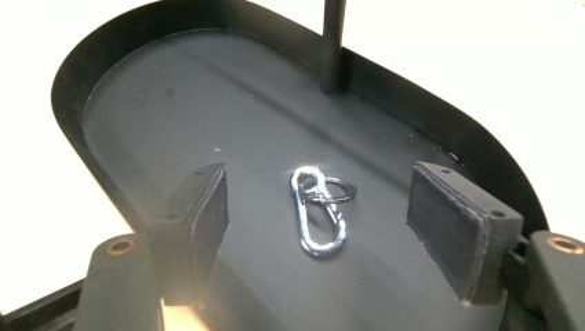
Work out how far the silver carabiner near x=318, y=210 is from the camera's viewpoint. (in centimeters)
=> ~15.9 centimeters
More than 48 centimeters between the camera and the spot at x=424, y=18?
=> No
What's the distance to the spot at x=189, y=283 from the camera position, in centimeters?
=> ~6.8 centimeters
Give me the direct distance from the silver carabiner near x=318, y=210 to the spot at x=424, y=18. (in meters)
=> ~0.208 meters
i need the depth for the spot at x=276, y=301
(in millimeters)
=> ~136 millimeters
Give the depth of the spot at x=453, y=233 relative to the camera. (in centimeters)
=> ~7.9 centimeters
